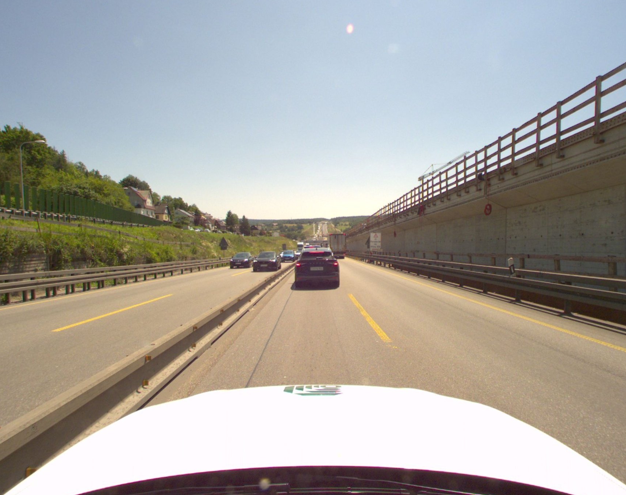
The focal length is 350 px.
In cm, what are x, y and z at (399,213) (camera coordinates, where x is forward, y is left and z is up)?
(3447, -839, 326)

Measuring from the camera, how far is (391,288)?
1346 cm

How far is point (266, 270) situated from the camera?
27.5 m

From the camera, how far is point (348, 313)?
832cm

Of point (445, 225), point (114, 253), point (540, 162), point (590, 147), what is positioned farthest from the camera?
point (445, 225)

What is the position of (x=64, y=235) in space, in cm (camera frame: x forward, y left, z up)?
(1578, 1120, 54)

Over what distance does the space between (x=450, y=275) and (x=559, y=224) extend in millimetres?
5001

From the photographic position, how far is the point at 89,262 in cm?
1744

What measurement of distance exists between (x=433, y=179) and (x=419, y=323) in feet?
63.3

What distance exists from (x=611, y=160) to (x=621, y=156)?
0.38 m

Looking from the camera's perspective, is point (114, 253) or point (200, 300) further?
point (114, 253)

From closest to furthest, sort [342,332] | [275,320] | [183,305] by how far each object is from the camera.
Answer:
[342,332], [275,320], [183,305]

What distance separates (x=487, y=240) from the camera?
19.3 meters

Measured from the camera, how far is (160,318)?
8.37 m

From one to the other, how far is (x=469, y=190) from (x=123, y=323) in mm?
17461

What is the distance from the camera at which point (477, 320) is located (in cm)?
733

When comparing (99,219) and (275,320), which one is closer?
(275,320)

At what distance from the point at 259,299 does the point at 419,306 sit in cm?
471

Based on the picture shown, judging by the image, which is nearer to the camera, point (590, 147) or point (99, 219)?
point (590, 147)

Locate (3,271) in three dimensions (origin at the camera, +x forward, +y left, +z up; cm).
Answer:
(1246, 1103, -88)

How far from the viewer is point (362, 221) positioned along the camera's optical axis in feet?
212

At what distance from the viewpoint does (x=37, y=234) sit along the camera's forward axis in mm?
15536

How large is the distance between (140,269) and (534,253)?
22.1m
